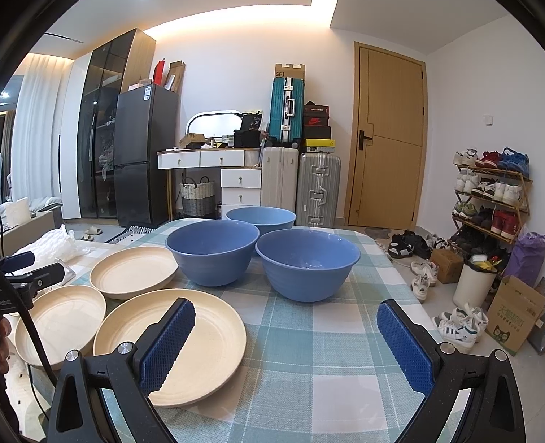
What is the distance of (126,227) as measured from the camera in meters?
2.169

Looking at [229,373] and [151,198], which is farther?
[151,198]

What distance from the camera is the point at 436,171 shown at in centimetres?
218.1

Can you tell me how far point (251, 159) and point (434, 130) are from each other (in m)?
2.352

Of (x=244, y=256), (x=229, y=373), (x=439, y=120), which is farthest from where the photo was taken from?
(x=439, y=120)

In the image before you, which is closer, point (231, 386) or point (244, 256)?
point (231, 386)

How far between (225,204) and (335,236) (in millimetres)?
1916

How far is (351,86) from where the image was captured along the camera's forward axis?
2.197 meters

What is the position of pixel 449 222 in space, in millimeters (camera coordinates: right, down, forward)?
(1984, -30, 1910)

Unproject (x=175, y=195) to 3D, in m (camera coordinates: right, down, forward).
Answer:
(-1.175, -0.324, 2.504)

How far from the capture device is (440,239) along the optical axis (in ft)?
5.233

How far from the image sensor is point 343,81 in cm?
218.5

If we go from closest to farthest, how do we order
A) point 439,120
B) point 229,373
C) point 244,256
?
point 229,373 → point 244,256 → point 439,120

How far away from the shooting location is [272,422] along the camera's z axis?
14.4cm

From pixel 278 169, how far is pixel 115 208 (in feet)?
6.873

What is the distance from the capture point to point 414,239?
1.684 metres

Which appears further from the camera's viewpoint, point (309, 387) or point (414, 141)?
point (414, 141)

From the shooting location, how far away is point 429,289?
44.58 inches

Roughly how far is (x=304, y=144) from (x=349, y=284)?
1896 millimetres

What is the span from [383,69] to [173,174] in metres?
2.923

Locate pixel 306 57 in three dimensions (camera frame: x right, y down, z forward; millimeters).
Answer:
(372, -1993, 2118)

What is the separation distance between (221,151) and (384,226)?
215.6 cm

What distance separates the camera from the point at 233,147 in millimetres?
2039
